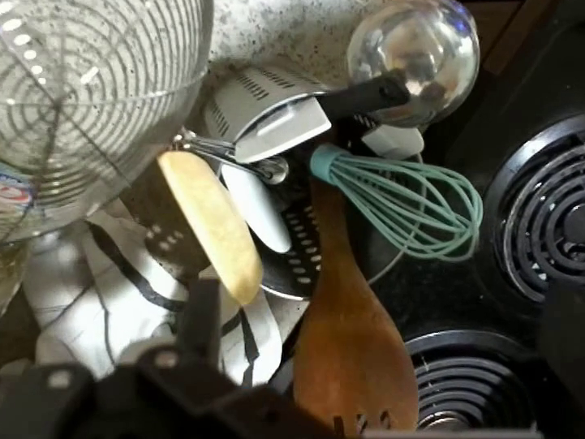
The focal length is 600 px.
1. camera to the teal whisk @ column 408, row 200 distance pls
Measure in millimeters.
About 315mm from the camera.
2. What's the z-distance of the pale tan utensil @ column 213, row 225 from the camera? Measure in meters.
The pale tan utensil @ column 213, row 225 sits about 0.209m away.
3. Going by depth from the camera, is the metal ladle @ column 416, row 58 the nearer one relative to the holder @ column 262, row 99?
yes
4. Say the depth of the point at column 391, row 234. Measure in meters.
Close to 0.311m.
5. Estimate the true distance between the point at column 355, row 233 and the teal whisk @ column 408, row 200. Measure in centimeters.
My estimate is 4.9cm.
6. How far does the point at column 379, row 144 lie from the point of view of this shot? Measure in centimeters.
Close to 33.8cm.
